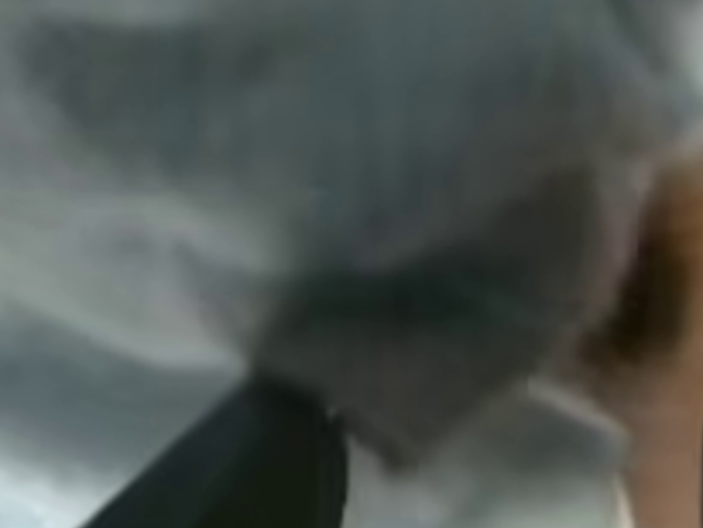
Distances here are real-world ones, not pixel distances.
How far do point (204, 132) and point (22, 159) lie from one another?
19 mm

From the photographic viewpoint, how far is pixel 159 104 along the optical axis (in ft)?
0.33

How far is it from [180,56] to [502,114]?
28mm

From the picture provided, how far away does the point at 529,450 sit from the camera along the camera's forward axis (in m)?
0.11

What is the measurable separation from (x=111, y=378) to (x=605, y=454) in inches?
2.06

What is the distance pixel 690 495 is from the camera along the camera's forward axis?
0.11 meters

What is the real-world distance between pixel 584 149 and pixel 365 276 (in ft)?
0.08

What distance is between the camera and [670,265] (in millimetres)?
98

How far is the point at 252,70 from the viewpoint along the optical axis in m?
0.10

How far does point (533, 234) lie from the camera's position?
0.323 feet

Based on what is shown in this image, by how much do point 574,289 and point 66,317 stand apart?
5.3 centimetres

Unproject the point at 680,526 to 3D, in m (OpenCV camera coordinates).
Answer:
(0.034, 0.027, 0.115)

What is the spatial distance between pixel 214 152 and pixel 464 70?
0.080 feet

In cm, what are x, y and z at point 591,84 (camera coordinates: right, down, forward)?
(2.0, -1.5, 8.9)

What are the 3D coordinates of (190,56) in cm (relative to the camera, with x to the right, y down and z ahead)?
(-1.4, -1.8, 9.8)

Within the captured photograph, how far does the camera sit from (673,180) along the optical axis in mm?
93

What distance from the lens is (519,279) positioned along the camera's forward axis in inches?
4.00

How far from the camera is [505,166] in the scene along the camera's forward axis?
95 mm
